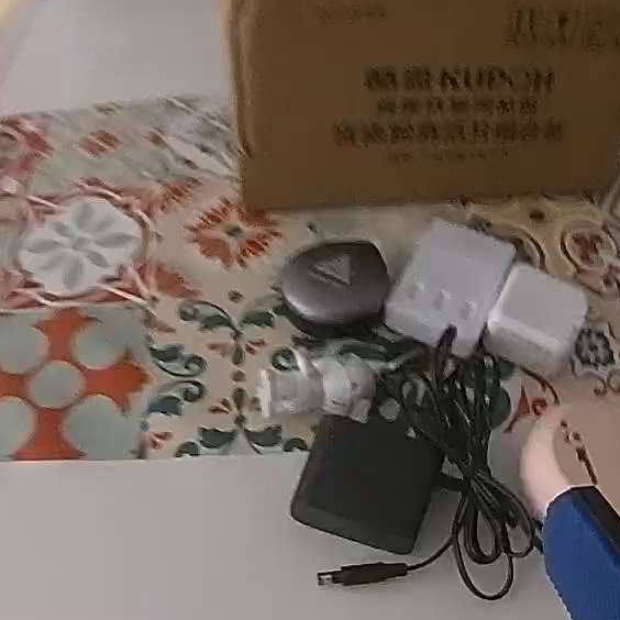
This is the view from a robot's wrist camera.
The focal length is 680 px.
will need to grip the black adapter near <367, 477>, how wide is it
51 millimeters
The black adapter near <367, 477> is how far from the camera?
256 millimeters
